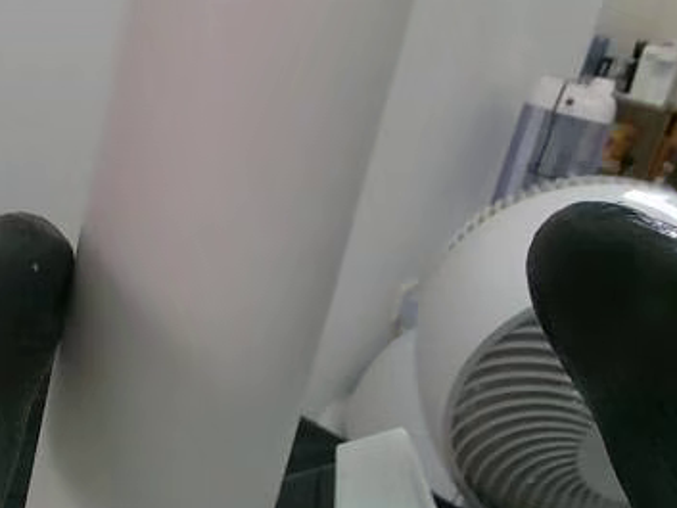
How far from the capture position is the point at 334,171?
0.286 ft

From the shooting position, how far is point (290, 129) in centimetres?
8.2

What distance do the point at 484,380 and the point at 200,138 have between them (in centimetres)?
52.8

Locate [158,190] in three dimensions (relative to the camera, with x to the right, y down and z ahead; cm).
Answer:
(-2.0, -0.7, 8.3)

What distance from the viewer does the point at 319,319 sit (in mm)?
97

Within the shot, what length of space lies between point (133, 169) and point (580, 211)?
0.06m

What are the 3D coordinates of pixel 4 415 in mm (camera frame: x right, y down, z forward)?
(-31, 15, 71)

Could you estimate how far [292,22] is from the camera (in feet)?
0.26

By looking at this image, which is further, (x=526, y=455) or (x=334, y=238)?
(x=526, y=455)

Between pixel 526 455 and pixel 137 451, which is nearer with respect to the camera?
pixel 137 451

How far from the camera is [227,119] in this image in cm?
8.0

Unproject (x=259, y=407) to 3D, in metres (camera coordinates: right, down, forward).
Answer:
(-0.009, 0.018, 0.093)

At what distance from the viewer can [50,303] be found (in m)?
0.08

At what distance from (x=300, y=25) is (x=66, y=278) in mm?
39

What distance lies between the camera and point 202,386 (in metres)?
0.09

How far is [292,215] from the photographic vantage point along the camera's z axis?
0.282 feet

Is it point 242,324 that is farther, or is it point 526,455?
point 526,455

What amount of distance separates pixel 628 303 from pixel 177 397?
49mm

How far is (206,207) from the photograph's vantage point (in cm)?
8.3

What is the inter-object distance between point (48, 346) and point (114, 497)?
0.87 inches

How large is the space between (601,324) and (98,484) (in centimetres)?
6.0
